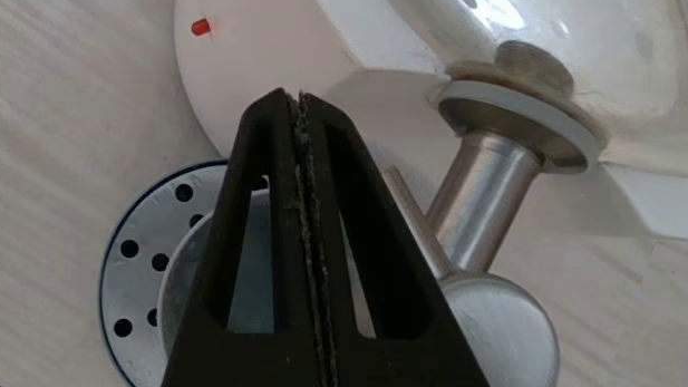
[request] I'd like the distance from the camera to point 127,52.
[reply] The depth is 356 millimetres.
[request] I need to know: is point 407,3 nearer the camera than point 131,88 is? Yes or no?
[reply] yes
[request] Judging by depth only, is point 519,367 nearer to the viewer than point 618,135? Yes or no?
[reply] yes
[request] How far does point 542,286 lie from the point of view of this shot?
[reply] I'd say 414 millimetres.
[request] What distance separates point 323,5 from the camera?
[reply] It's 137 millimetres away.
[request] What's the 3D distance point 519,367 to point 407,3?
[reply] Just about 69 millimetres.
